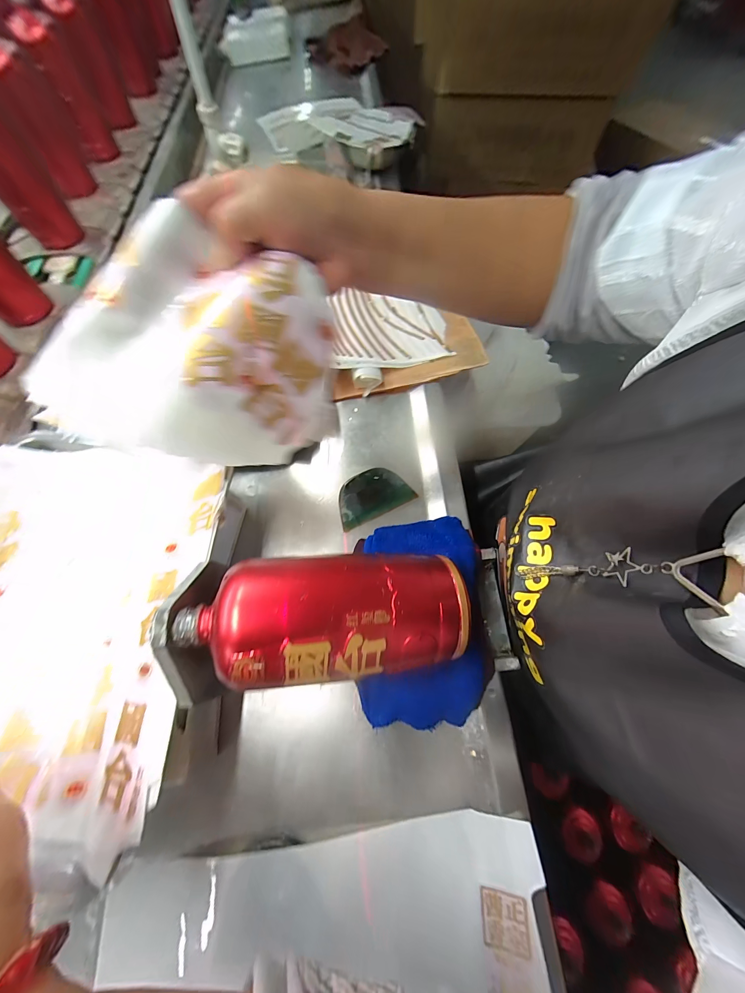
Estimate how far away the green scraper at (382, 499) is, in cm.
36.8
